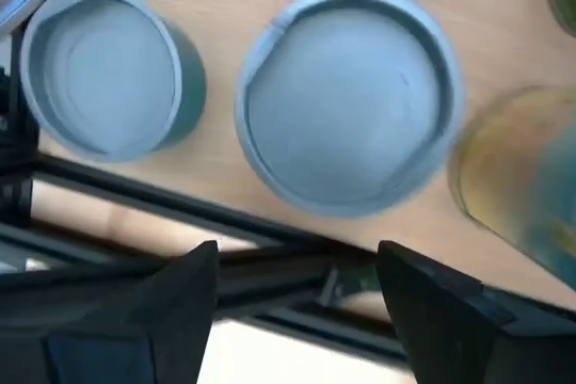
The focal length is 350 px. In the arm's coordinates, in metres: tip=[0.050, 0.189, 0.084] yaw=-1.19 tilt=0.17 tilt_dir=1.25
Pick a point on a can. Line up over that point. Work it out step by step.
Can: pixel (532, 161)
Where the gripper would land: (308, 207)
Gap right in the picture ≈ 0.067 m
Gap up in the picture ≈ 0.029 m
Picture right, in the arm's axes = (cos(yaw), sin(yaw)) = (cos(-1.19), sin(-1.19)) = (0.372, -0.928)
Picture up, in the arm's axes = (-sin(yaw), cos(yaw)) = (0.928, 0.372)
Move = gap right * picture right + gap up * picture up = 0.067 * (0.372, -0.928) + 0.029 * (0.928, 0.372) = (0.052, -0.051) m
Goal = tip + move = (0.050, 0.189) + (0.052, -0.051) = (0.102, 0.138) m
Length of the move = sqrt(0.052^2 + (-0.051)^2) = 0.073 m
Lined up before the move (within 0.02 m)? 0.073 >= 0.02, so no
